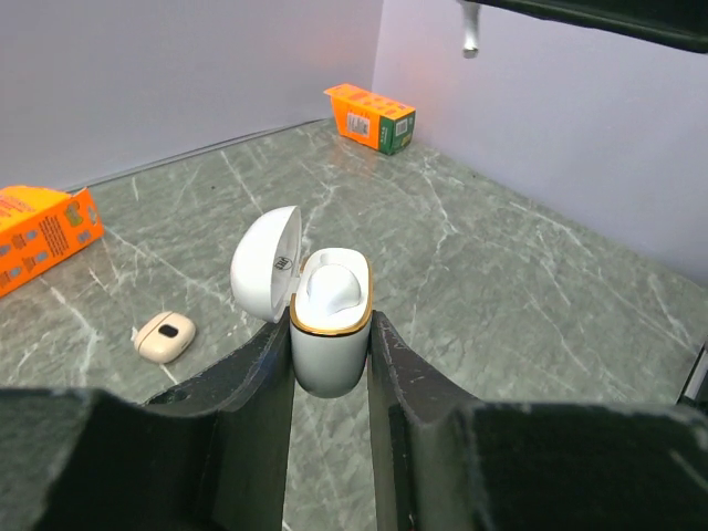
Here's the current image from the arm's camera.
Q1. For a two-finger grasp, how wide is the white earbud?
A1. about 0.014 metres

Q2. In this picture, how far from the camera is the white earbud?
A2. about 0.118 metres

